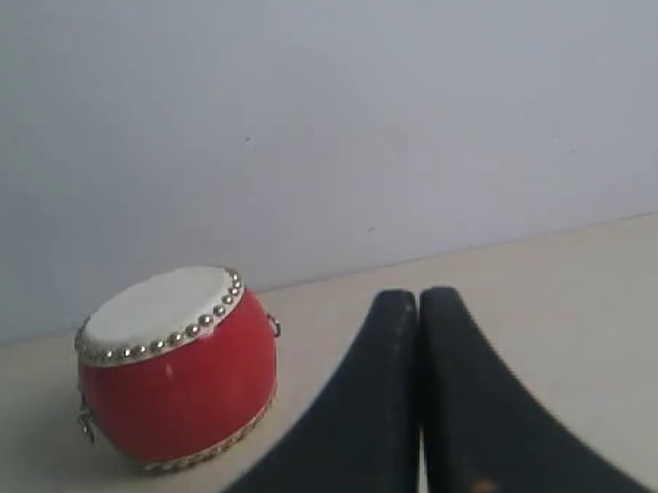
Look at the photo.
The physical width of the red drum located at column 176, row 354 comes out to 13 cm.
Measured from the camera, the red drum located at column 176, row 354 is 48 cm away.
